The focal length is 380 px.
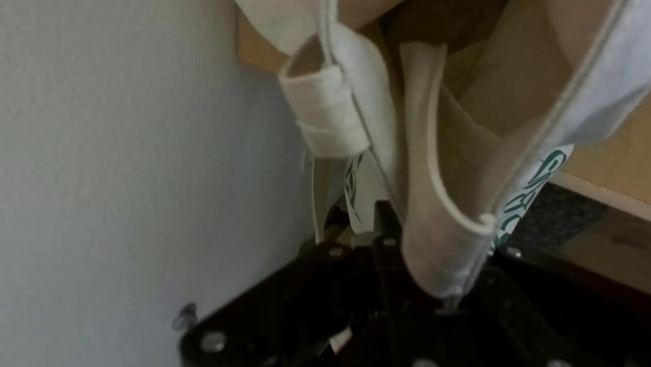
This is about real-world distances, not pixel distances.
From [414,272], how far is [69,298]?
1.939 feet

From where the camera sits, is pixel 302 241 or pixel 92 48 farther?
pixel 302 241

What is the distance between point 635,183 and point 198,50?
0.554 metres

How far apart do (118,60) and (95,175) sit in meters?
0.148

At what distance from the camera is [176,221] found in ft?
2.149

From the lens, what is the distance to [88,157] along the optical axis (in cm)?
46.5

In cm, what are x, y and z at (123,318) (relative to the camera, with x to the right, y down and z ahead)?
(-34.5, 23.1, 65.1)

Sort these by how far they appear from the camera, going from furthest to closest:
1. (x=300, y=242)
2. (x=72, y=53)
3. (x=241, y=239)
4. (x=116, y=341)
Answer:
(x=300, y=242) → (x=241, y=239) → (x=116, y=341) → (x=72, y=53)

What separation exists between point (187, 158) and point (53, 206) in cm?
20.1

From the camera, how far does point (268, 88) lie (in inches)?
28.33

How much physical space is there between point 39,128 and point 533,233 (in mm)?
835

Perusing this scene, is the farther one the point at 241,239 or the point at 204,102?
the point at 241,239

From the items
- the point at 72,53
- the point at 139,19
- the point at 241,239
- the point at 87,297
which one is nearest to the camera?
the point at 72,53

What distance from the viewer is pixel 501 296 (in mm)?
92

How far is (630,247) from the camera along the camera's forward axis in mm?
1110

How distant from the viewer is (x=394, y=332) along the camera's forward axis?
0.078 m

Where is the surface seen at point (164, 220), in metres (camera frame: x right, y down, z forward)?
(-0.267, 0.061, 0.628)

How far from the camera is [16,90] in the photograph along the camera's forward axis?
0.369 meters

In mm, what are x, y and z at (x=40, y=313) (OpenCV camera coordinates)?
(-374, 170, 500)

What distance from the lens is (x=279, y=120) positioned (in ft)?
2.625

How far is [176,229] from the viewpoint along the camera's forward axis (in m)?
0.667

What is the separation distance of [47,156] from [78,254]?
0.514 feet
